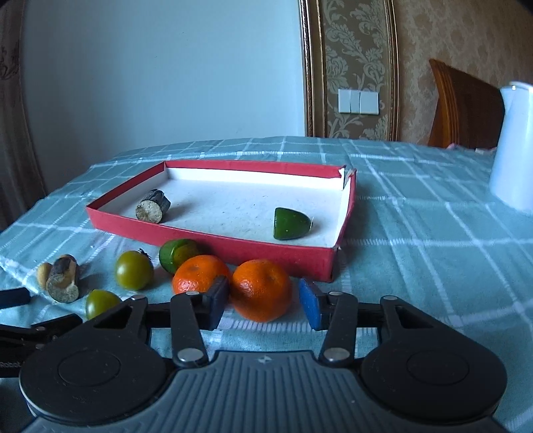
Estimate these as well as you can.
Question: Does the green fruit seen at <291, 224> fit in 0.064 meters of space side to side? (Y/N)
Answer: Y.

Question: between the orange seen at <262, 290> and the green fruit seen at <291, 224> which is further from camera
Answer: The green fruit.

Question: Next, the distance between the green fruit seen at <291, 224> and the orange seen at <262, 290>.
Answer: ~0.101 meters.

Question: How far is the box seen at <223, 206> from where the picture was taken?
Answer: ~0.323 meters.

